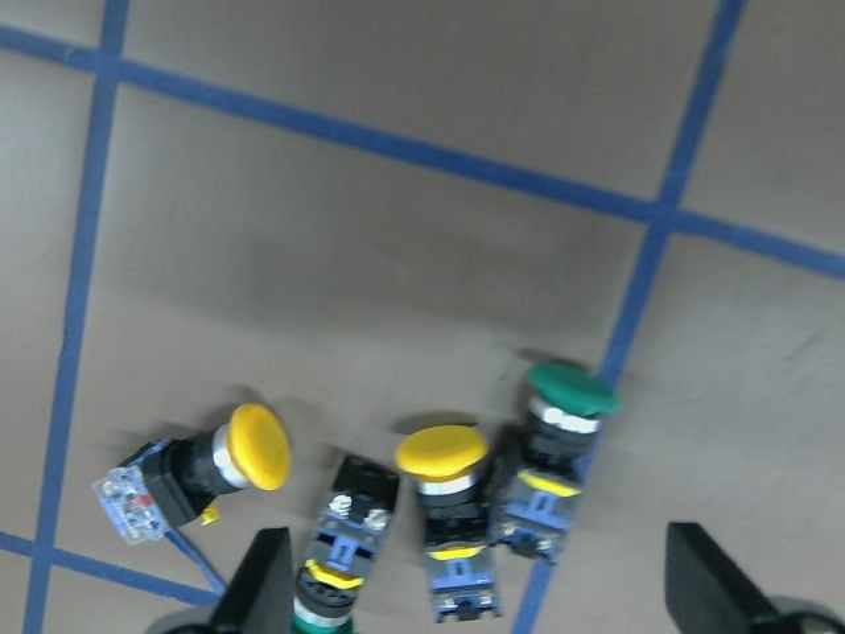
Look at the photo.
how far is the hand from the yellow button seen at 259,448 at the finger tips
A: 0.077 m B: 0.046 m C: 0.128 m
C: 0.128 m
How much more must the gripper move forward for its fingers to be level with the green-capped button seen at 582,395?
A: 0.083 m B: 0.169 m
A: 0.083 m
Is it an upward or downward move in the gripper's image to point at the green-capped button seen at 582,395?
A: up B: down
A: up
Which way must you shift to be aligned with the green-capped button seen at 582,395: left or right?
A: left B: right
B: right
